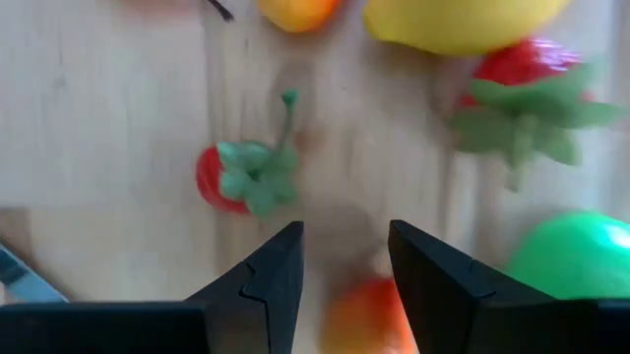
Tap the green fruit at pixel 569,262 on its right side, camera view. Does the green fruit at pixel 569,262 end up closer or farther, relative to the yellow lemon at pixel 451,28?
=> Closer
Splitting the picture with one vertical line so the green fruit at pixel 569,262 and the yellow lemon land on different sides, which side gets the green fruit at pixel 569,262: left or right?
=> Right
